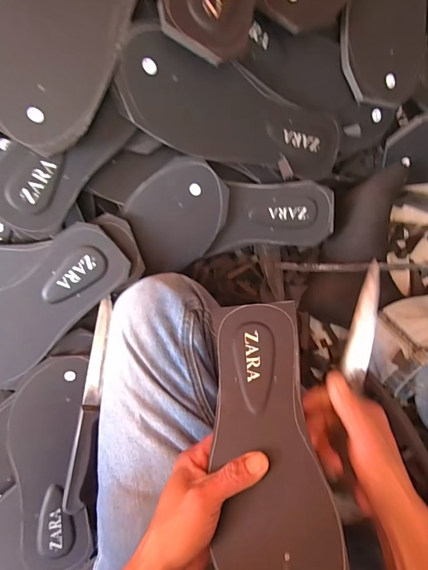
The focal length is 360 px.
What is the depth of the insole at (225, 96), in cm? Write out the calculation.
Endpoints: (119, 62), (330, 173)
Real span ~ 25.2 cm
Span in the image = sqrt((330 - 119)**2 + (173 - 62)**2) = 238 px
Depth = focal length * real span / span in the image = 360 * 25.2 / 238 = 38.1 cm
